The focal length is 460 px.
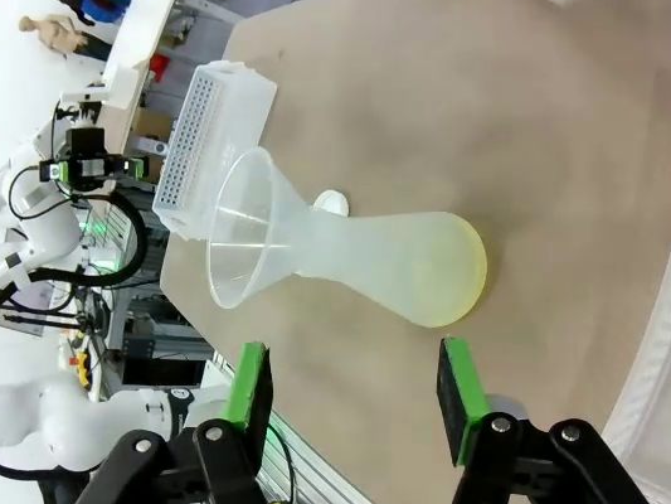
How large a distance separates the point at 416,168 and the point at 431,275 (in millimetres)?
158

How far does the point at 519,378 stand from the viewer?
0.34 m

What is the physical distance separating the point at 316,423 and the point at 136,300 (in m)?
1.65

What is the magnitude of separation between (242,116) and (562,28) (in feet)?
1.55

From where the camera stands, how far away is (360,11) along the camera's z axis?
56.9cm

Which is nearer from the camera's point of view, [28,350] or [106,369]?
[106,369]

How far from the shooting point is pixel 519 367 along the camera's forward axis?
0.35 meters

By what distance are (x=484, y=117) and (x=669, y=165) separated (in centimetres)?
18.4

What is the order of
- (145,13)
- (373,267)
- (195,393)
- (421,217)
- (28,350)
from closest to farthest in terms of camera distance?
(373,267), (421,217), (195,393), (145,13), (28,350)

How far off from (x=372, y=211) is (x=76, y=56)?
3.87m

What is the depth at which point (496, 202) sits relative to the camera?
0.39 m

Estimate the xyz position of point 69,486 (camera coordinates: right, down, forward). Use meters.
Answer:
(-1.509, 1.336, 2.034)

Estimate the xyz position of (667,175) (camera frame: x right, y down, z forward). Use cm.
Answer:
(24.9, -5.7, 27.4)

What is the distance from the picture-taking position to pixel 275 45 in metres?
0.72

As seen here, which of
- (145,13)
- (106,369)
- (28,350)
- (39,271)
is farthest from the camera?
(28,350)

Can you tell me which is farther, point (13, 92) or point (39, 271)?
point (13, 92)

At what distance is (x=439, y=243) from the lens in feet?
1.15

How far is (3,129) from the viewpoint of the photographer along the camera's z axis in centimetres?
291.4

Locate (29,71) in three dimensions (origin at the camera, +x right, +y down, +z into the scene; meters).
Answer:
(-2.513, -1.480, 2.934)

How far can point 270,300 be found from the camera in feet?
2.03

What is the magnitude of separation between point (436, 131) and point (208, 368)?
2.532ft

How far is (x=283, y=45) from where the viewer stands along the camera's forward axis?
702 mm

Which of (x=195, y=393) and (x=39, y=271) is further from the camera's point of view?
(x=195, y=393)
